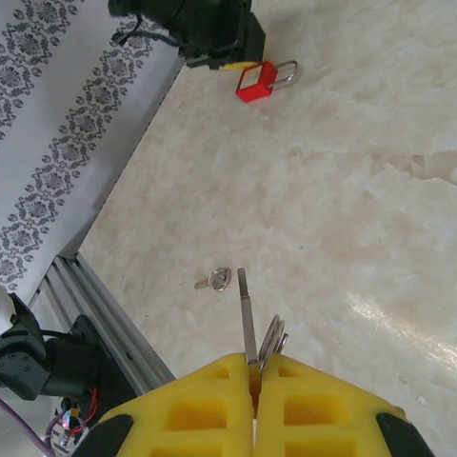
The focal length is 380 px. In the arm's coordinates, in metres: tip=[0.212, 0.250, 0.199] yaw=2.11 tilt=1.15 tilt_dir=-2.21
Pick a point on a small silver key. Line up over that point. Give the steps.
Small silver key: at (219, 280)
Going straight down, the gripper lands at: (456, 421)
Gap right in the image: about -0.191 m
Gap up in the image: about 0.142 m
Image right, in the arm's axes = (cos(yaw), sin(yaw)) = (cos(2.11), sin(2.11)) = (-0.513, 0.858)
Image up, in the arm's axes = (-sin(yaw), cos(yaw)) = (-0.858, -0.513)
Move = gap right * image right + gap up * image up = -0.191 * (-0.513, 0.858) + 0.142 * (-0.858, -0.513) = (-0.024, -0.237) m
Target = tip + move = (0.212, 0.250) + (-0.024, -0.237) = (0.188, 0.013) m
Length of the move = sqrt((-0.024)^2 + (-0.237)^2) = 0.238 m
Lined up already (within 0.02 m)? 0.238 >= 0.02, so no
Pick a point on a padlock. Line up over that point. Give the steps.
Padlock: at (259, 81)
Going straight down, the gripper lands at: (456, 421)
Gap right in the image: about -0.114 m
Gap up in the image: about 0.375 m
Image right, in the arm's axes = (cos(yaw), sin(yaw)) = (cos(2.11), sin(2.11)) = (-0.513, 0.858)
Image up, in the arm's axes = (-sin(yaw), cos(yaw)) = (-0.858, -0.513)
Move = gap right * image right + gap up * image up = -0.114 * (-0.513, 0.858) + 0.375 * (-0.858, -0.513) = (-0.263, -0.290) m
Target = tip + move = (0.212, 0.250) + (-0.263, -0.290) = (-0.051, -0.040) m
Length of the move = sqrt((-0.263)^2 + (-0.290)^2) = 0.391 m
Lined up already (within 0.02 m)? 0.391 >= 0.02, so no
